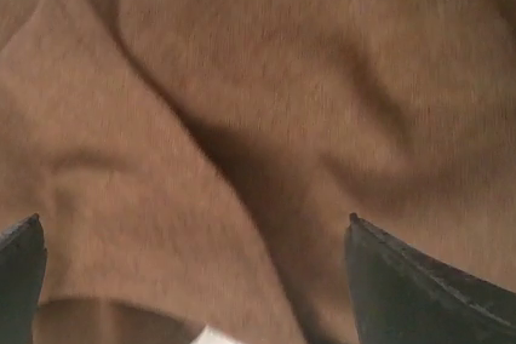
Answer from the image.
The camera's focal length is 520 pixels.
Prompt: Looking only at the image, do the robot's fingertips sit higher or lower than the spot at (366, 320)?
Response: Higher.

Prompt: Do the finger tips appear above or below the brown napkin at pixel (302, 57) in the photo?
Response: Below.

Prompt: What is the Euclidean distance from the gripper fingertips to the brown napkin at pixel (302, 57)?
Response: Around 83 mm.

